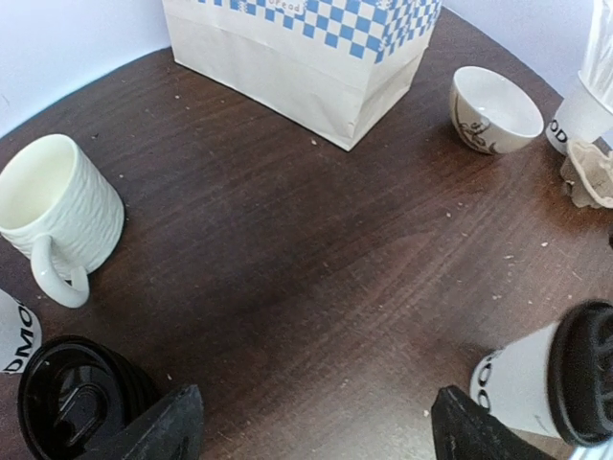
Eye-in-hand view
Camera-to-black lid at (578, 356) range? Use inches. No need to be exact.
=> 5
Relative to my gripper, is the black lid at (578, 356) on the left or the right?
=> right
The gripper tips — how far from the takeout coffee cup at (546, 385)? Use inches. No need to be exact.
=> 5
